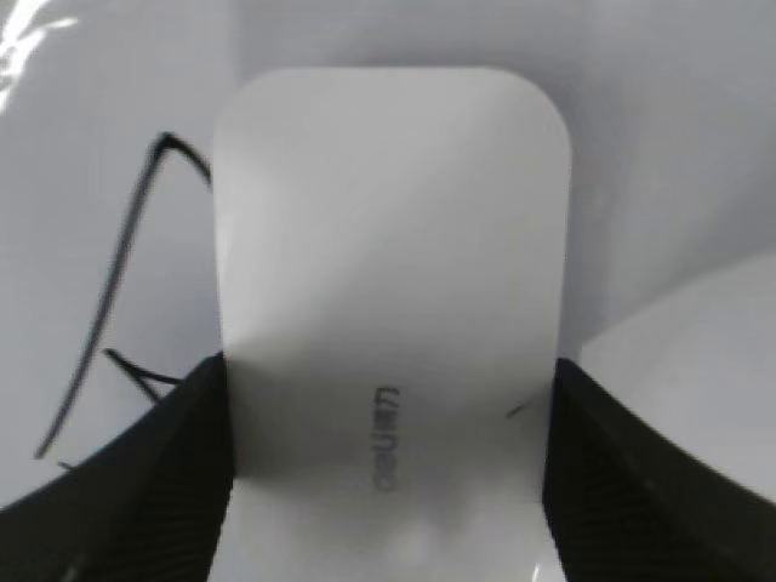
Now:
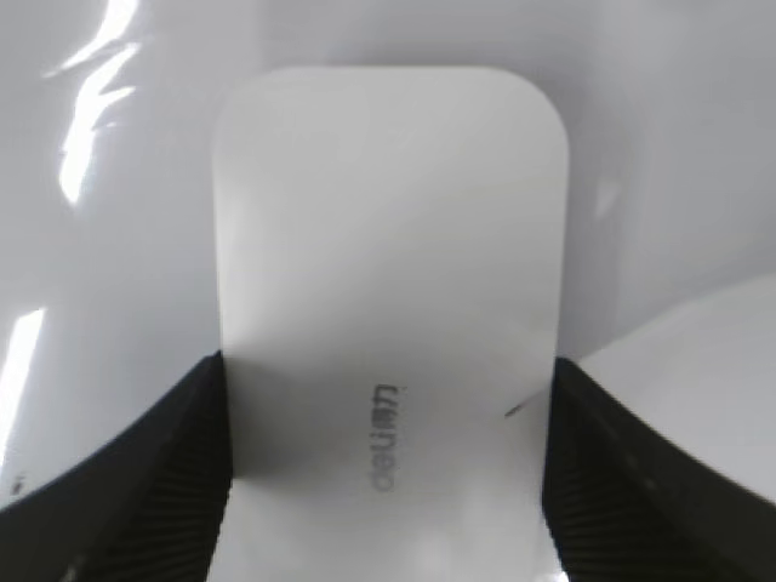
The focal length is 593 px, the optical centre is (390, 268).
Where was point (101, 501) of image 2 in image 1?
on the gripper
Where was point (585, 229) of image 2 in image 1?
[747, 250]
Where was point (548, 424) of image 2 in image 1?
on the gripper
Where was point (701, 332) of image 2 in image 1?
out of view
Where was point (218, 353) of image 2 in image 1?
on the gripper
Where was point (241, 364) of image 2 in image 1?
moved
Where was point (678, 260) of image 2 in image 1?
out of view
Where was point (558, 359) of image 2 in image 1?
on the gripper
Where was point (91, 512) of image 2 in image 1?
on the gripper
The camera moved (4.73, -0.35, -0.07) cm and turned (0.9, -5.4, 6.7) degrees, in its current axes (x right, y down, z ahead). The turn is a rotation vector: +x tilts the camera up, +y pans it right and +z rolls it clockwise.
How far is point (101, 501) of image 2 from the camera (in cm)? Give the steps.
In image 1: it moves with the camera, so can't triangulate
Estimated depth ≈ 7.2 cm
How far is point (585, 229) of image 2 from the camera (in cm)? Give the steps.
In image 1: (747, 250)
Lens distortion: small
Corrected for the turn = (747, 250) rotated by (-0.9, 5.4, -6.7) degrees = (823, 211)
Shift in x = 823 − 585 = 238 px
Pixels from centre = 823 − 390 = 433 px
Depth = (focal length × move right − pixels from centre × move ahead) ÷ shift = (593 × 4.73 − 433 × (-0.07)) ÷ 238 = (2804.89 − (-30.31)) ÷ 238 = 2835.2 ÷ 238 = 11.9 cm
